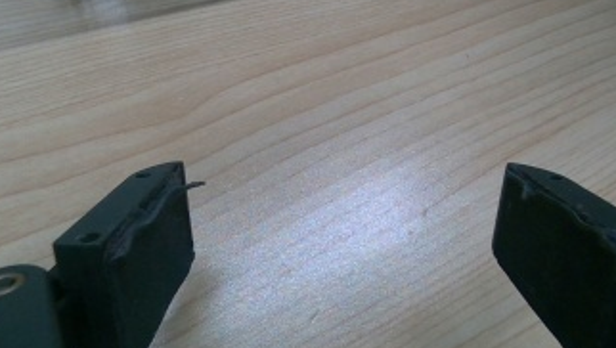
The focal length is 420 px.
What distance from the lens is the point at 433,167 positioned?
0.147 meters

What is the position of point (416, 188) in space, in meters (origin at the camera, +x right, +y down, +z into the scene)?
(0.037, 0.005, 0.141)

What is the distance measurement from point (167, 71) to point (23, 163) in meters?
0.057

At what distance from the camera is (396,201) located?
0.138m

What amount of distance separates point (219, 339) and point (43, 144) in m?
0.086

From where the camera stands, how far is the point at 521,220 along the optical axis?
8.9 cm

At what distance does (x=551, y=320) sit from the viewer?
81mm

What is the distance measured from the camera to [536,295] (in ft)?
0.278

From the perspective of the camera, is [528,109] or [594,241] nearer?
[594,241]

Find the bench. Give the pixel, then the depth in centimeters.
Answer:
[372,87], 16.5 centimeters

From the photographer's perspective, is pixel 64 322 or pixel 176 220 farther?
pixel 176 220

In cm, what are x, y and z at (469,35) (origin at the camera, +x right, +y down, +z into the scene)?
(7.4, -6.3, 19.1)

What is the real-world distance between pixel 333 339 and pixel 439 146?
80 millimetres

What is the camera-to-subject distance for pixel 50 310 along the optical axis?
61mm

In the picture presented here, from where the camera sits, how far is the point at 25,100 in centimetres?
14.3

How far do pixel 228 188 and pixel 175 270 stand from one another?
0.148 ft

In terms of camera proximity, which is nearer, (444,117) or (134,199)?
(134,199)

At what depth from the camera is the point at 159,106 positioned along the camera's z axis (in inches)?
5.84
